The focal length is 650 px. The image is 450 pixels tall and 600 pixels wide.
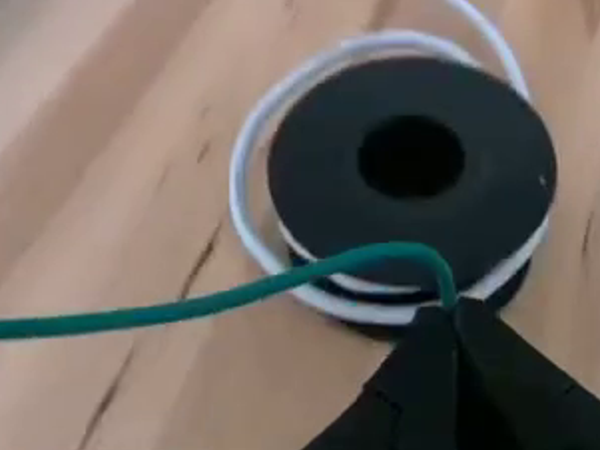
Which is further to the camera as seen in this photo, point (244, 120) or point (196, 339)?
point (244, 120)

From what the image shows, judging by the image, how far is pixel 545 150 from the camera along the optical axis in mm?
146

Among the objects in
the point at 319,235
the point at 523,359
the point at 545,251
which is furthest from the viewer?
the point at 545,251

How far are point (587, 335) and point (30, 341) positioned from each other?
5.57 inches

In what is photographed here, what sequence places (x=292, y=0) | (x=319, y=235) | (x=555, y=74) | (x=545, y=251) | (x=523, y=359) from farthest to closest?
(x=292, y=0) > (x=555, y=74) > (x=545, y=251) > (x=319, y=235) > (x=523, y=359)

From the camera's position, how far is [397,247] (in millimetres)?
136

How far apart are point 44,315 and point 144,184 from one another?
1.80 inches

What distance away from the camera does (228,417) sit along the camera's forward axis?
15.7cm

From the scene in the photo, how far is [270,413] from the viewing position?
0.16 meters

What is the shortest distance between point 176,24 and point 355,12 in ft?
0.21

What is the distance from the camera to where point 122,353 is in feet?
0.56

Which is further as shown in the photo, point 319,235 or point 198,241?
point 198,241

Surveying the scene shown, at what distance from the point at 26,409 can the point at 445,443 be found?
0.13m

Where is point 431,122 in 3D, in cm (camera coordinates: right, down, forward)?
(3.2, -2.5, 15.5)

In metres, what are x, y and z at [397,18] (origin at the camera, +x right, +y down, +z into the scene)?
(0.035, -0.073, 0.225)

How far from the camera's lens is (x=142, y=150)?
0.21m

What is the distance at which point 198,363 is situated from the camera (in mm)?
166

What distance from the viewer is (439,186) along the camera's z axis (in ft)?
0.50

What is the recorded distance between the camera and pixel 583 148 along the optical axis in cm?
18.5

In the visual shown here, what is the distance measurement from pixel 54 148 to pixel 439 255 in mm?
133

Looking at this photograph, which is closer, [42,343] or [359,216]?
[359,216]

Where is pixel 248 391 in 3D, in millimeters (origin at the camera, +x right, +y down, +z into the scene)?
(-12, 40, 160)

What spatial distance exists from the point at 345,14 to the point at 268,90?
4.3 centimetres
